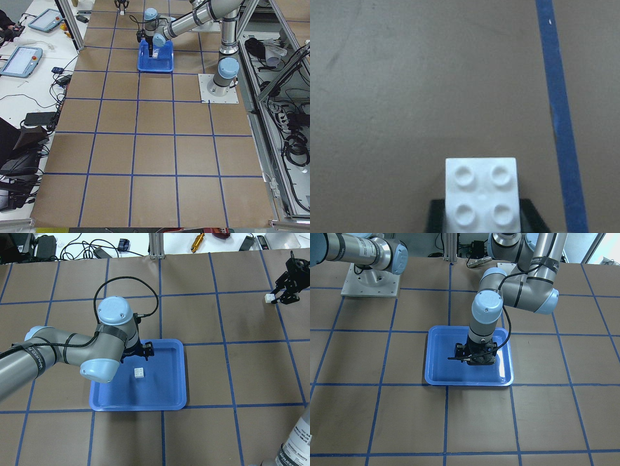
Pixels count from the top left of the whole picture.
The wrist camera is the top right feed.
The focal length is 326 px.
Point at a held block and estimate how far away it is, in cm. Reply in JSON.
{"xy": [483, 196], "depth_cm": 14.3}
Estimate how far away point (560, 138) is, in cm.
16.9
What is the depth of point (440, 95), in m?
0.18
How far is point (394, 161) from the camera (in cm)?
16.7
